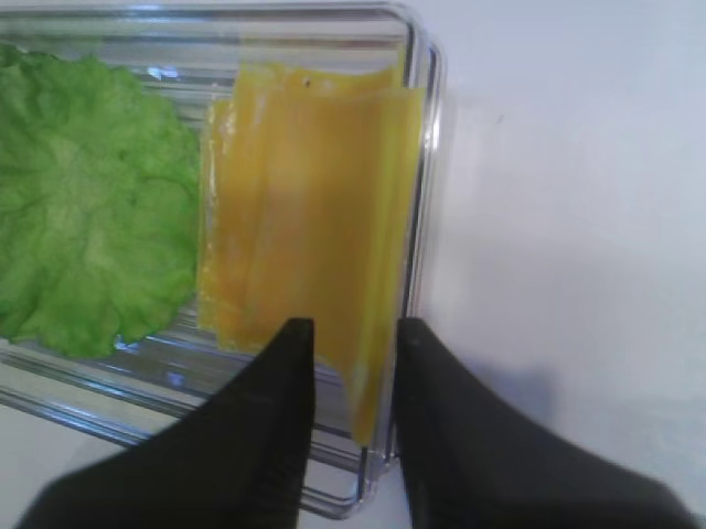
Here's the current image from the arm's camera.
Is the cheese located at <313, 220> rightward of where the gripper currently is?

no

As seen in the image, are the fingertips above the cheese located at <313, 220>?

no

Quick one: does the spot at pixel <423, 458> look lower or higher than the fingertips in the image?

lower

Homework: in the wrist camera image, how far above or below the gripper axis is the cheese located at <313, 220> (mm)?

up 14 mm

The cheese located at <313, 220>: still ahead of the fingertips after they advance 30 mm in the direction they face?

yes

